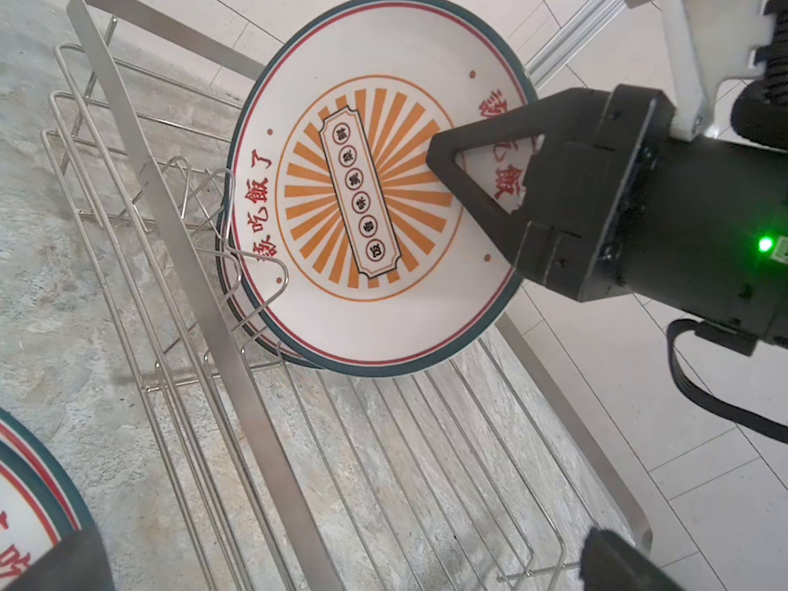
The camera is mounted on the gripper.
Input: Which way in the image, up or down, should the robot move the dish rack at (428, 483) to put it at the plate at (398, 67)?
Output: Up
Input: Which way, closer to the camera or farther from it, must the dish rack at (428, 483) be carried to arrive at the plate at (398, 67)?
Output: Closer
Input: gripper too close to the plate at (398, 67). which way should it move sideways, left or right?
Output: Left
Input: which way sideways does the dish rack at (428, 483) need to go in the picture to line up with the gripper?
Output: Left
